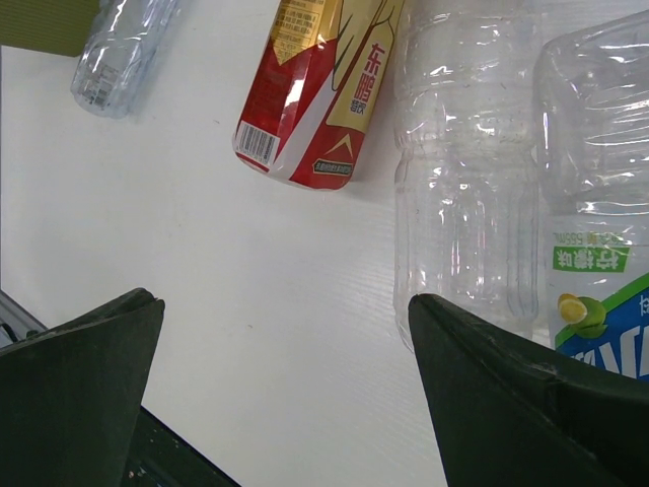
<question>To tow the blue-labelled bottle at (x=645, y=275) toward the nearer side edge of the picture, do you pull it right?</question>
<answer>yes</answer>
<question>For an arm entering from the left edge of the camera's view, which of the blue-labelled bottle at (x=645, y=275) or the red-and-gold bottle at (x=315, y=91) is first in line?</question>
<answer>the red-and-gold bottle</answer>
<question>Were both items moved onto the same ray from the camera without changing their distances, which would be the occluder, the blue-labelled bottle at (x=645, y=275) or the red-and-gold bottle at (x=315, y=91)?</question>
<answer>the blue-labelled bottle</answer>
